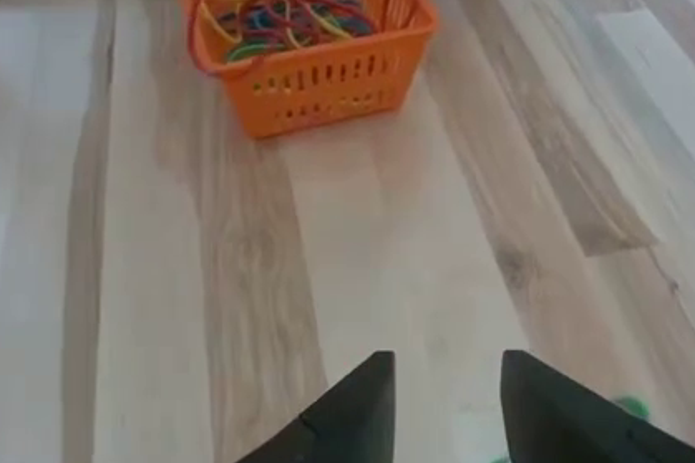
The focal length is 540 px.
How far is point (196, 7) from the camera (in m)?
0.268
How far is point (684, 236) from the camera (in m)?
0.268
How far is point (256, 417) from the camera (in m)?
0.210
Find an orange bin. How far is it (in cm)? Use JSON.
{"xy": [317, 85], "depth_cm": 26.5}
